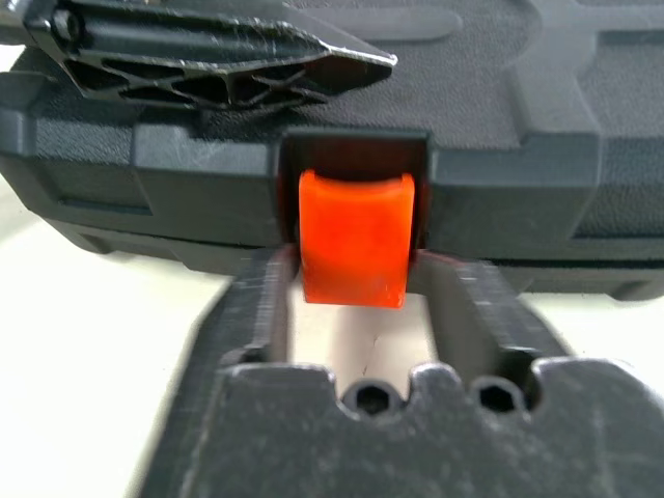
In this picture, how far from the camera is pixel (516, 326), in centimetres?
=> 6.6cm.
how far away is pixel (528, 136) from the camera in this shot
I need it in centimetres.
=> 9.6cm.
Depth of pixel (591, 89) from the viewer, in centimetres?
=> 10.8cm.
